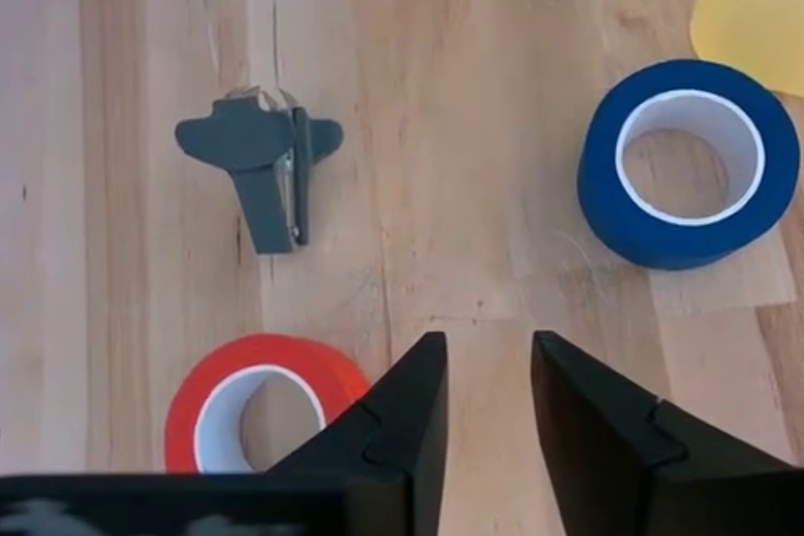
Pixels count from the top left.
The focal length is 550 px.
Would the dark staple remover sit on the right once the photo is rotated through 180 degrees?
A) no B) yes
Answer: B
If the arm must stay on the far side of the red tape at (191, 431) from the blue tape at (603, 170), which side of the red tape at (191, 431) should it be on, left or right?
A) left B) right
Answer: A
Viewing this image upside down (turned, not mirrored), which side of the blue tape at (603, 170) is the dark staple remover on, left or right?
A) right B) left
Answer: A
